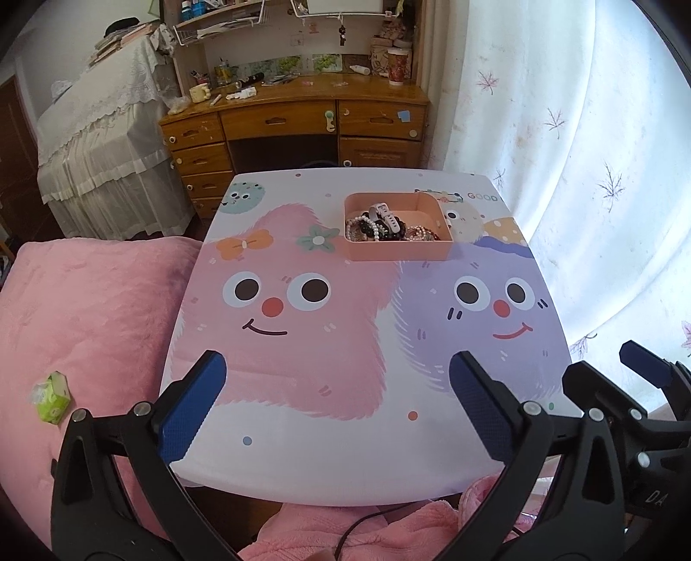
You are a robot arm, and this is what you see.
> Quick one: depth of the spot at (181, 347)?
The camera is 35.5 centimeters from the spot at (181, 347).
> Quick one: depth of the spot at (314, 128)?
The camera is 95.3 centimeters from the spot at (314, 128).
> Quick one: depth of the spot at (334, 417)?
The camera is 30.0 centimeters from the spot at (334, 417).
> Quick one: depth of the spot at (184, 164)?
The camera is 109.3 centimeters from the spot at (184, 164).
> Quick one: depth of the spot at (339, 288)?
The camera is 41.6 centimeters from the spot at (339, 288).
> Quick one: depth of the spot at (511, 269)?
The camera is 42.5 centimeters from the spot at (511, 269).
